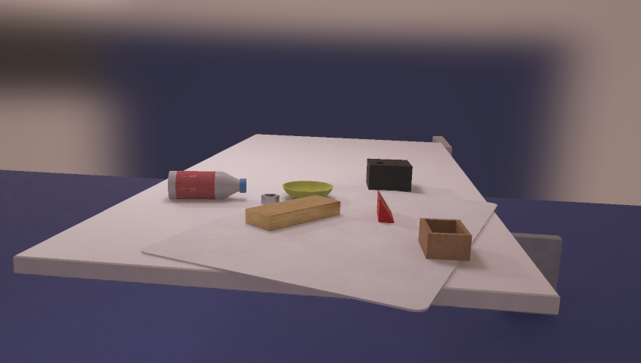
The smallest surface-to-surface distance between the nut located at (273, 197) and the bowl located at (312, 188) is 0.025 m.
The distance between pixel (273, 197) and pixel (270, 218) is 0.179 m.
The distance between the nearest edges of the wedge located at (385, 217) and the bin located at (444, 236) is 0.106 m.
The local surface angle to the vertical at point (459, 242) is 0 deg.
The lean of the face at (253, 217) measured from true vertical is 0 deg.
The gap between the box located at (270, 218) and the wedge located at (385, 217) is 0.071 m.
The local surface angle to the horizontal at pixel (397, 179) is 90 deg.
